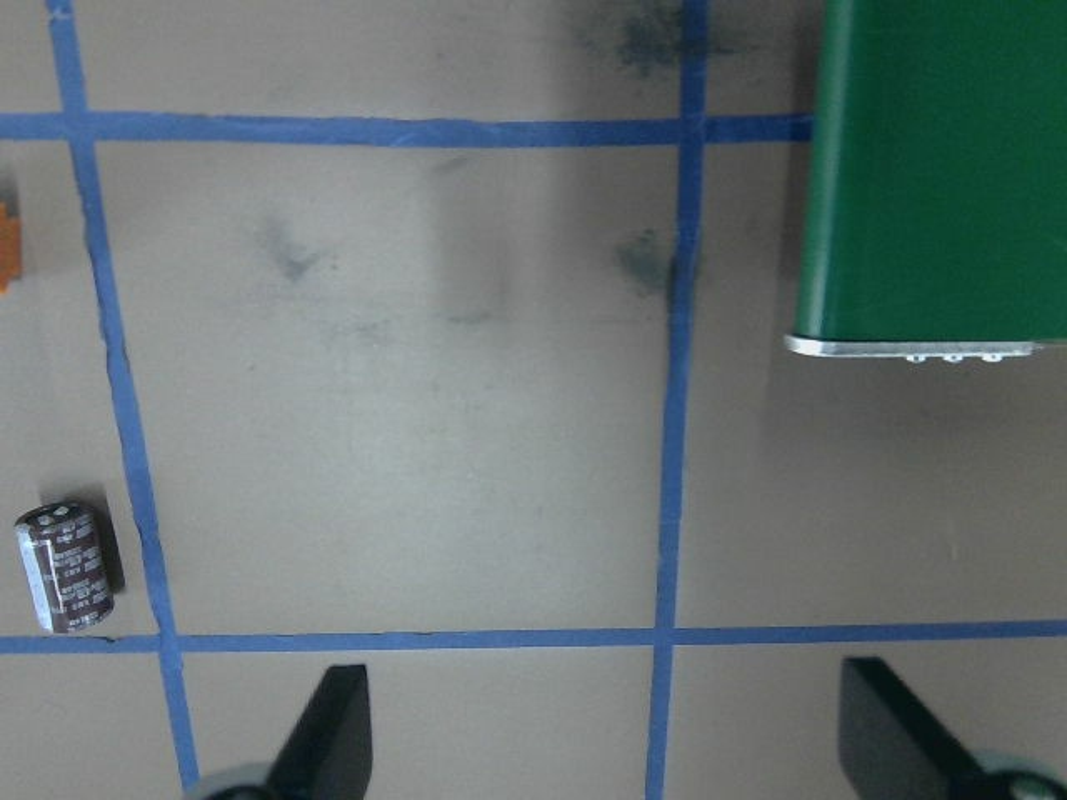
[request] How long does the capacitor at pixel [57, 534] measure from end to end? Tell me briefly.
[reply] Roughly 2.2 inches at its longest.
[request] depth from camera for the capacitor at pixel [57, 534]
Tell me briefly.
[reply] It's about 12.8 inches away.
